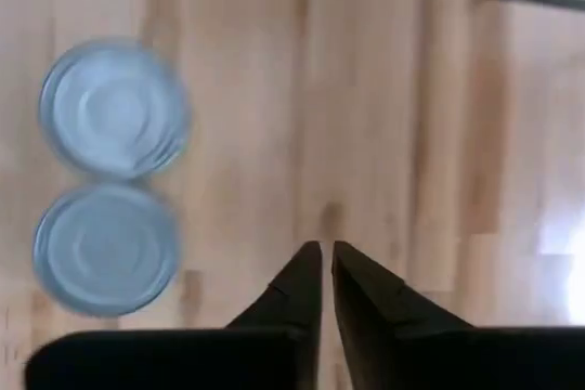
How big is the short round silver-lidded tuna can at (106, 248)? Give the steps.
Actual size ≈ 8.6 cm
Edge pixels: (106, 184), (106, 315)
Size in the image = 315 − 184 = 131 px
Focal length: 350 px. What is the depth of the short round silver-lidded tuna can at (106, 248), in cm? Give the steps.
Distance = focal length × actual size ÷ size in the image = 350 × 8.6 ÷ 131 = 23.0 cm
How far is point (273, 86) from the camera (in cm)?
26.8
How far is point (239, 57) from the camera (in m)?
0.263
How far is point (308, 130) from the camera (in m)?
0.275
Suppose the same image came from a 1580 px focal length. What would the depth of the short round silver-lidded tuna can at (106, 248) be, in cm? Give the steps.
Distance = focal length × actual size ÷ size in the image = 1580 × 8.6 ÷ 131 = 103.7 cm
